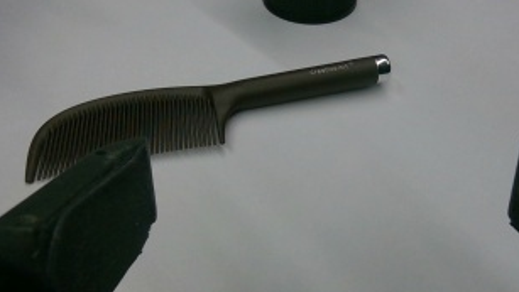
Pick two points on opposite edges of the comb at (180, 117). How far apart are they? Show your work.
Physical size: about 20.8 cm
Opposite edges: (29, 147), (378, 78)
Size in pixels = sqrt((378 - 29)^2 + (147 - 78)^2) = 356 px
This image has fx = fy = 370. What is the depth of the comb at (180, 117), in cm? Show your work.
Distance = focal length * physical size / size in pixels = 370 * 20.8 / 356 = 21.6 cm
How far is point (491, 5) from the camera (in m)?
0.33
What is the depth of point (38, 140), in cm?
20.5
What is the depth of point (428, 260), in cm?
17.2
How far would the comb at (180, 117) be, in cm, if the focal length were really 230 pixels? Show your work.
Distance = focal length * physical size / size in pixels = 230 * 20.8 / 356 = 13.4 cm
